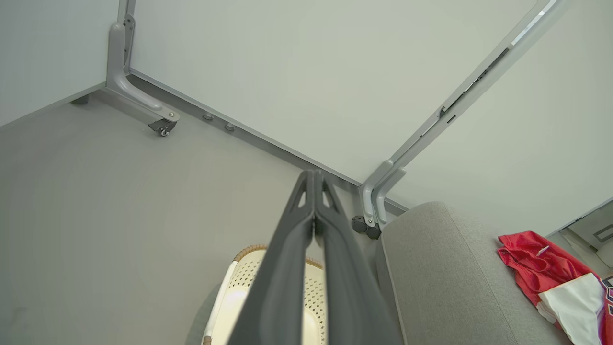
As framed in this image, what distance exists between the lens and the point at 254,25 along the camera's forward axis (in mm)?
643

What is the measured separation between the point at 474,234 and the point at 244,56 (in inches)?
30.65

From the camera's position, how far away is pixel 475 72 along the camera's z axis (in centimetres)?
69.8

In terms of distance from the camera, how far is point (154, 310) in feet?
1.382

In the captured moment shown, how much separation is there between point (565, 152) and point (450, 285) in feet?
2.694

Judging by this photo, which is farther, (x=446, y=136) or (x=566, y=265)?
(x=446, y=136)

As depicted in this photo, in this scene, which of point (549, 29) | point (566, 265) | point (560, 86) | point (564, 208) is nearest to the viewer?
point (566, 265)

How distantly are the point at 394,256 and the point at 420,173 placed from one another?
0.411 metres

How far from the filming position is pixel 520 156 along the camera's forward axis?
2.824ft

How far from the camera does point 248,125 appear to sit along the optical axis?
83.3 cm

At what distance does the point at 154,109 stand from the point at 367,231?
79.6 cm

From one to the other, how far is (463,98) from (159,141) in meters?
0.957

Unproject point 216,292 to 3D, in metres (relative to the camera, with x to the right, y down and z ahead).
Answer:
(-0.192, 0.273, 0.495)

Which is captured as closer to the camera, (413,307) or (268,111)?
(413,307)

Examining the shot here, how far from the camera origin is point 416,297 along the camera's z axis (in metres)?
0.535

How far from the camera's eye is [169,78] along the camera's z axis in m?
0.741

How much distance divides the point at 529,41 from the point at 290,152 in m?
0.808

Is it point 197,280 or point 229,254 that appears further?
point 229,254

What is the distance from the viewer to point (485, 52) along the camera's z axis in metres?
0.665

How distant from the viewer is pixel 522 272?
1.515 feet

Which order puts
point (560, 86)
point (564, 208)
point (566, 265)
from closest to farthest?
point (566, 265), point (560, 86), point (564, 208)

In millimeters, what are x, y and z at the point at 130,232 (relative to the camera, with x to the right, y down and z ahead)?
(-375, 143, 488)

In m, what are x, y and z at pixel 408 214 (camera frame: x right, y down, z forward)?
(0.302, 0.146, 0.692)
